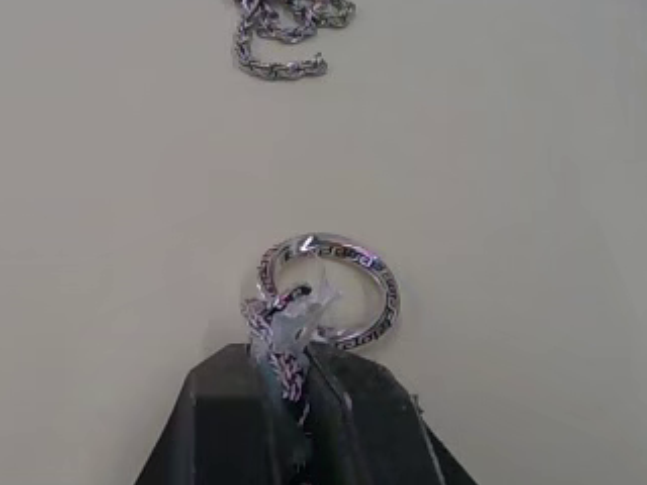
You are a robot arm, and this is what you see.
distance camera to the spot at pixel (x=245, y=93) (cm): 13.3
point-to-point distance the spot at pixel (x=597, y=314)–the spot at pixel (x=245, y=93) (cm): 6.4
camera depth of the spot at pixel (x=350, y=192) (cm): 12.2
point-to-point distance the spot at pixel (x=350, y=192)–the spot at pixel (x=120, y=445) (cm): 5.1
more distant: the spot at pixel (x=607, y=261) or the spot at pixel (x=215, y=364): spot at pixel (x=607, y=261)
